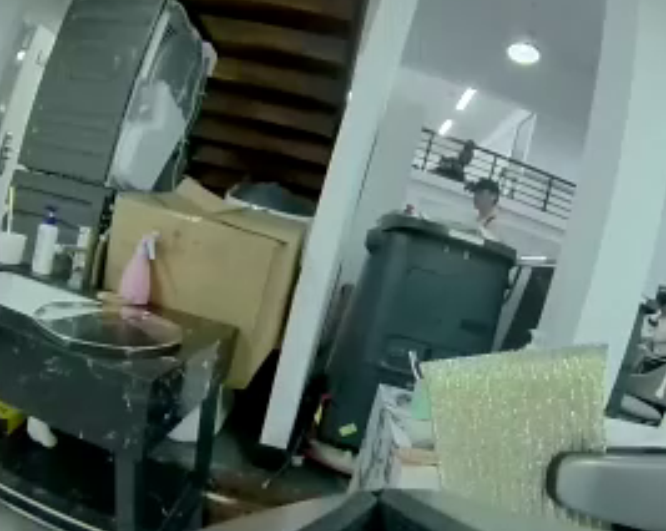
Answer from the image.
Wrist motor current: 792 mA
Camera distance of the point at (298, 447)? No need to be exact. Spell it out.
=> one hundred thirty-three centimetres
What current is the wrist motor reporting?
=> The wrist motor is reporting 792 mA.
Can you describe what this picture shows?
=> It is a tilted view of a cluttered indoor space with a dark table, a pink spray bottle, a large cardboard box, a dark wheeled-style bin and a person in the background near a railing.
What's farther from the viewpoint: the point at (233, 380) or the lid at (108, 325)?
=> the point at (233, 380)
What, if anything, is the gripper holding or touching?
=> Possibly a pale, glittery greenish sheet
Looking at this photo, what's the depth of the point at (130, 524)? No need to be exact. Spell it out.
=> fifty-six centimetres
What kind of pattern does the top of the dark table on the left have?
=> It has a dark, marble-like pattern with pale streaks.
